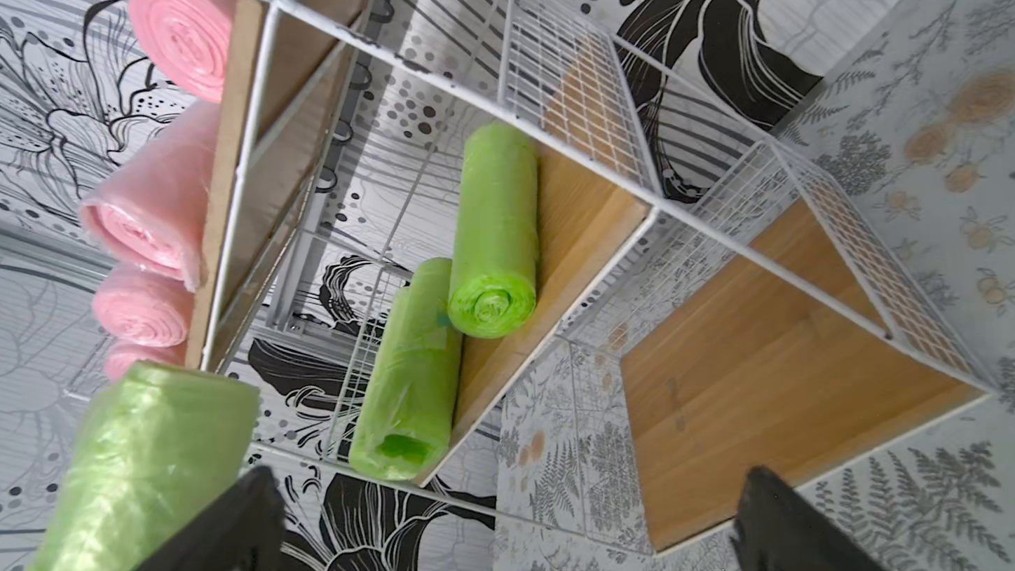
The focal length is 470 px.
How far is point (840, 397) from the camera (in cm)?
32.7
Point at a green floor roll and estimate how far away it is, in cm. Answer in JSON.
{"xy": [494, 283], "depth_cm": 23.7}
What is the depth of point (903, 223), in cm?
34.3
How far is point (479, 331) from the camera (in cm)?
26.3
